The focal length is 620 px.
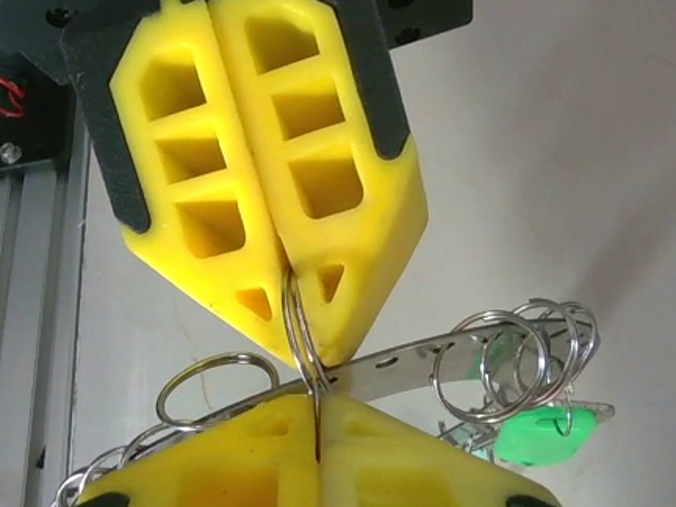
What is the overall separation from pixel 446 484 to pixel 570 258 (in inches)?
10.95

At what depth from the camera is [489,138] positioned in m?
0.37

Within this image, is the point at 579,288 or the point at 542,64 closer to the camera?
the point at 579,288

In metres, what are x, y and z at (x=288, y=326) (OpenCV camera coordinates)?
(-0.008, 0.011, 0.099)

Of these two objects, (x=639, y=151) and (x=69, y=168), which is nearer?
(x=639, y=151)

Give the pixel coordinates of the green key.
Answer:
[543,435]

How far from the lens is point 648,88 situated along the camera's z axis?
1.239 ft

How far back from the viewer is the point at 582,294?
0.32 m

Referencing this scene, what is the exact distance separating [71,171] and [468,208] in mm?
247

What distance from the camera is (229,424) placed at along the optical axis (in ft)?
0.27

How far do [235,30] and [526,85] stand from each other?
0.33m

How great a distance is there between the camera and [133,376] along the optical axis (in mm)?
314

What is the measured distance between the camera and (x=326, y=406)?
0.09 meters

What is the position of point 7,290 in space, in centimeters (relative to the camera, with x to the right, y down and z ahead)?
(-18.9, 2.1, 34.4)

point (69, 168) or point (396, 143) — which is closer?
point (396, 143)

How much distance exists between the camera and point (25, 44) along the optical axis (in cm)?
12.3

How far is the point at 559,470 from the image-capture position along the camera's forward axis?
0.922 feet

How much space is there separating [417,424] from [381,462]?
0.23 m
